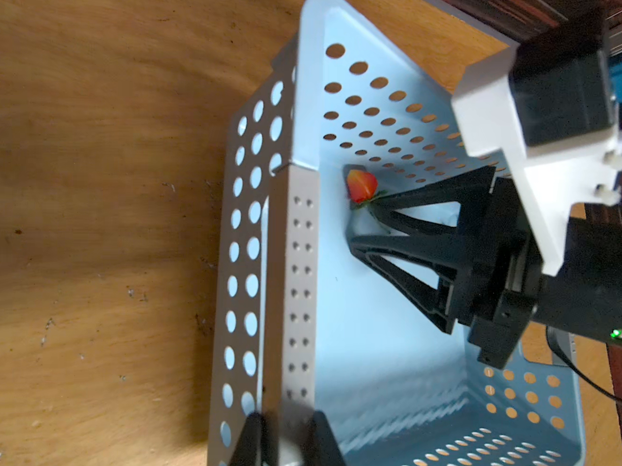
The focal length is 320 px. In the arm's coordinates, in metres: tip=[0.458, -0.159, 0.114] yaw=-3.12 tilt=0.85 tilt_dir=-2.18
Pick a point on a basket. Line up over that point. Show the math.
Basket: pixel (459, 438)
Spot straight below the gripper: (274, 423)
Error right in the picture ≈ 0.202 m
Error up in the picture ≈ -0.061 m
Picture right, in the arm's axes = (cos(yaw), sin(yaw)) = (cos(-3.12), sin(-3.12)) = (-1.000, -0.022)
Picture up, in the arm's axes = (-sin(yaw), cos(yaw)) = (0.022, -1.000)
Move = error right × picture right + error up × picture up = 0.202 × (-1.000, -0.022) + (-0.061) × (0.022, -1.000) = (-0.203, 0.057) m
Goal = tip + move = (0.458, -0.159) + (-0.203, 0.057) = (0.255, -0.102) m
Length of the move = √((-0.203)² + 0.057²) = 0.211 m
Already lined up (within 0.02 m)? 0.211 ≥ 0.02, so no
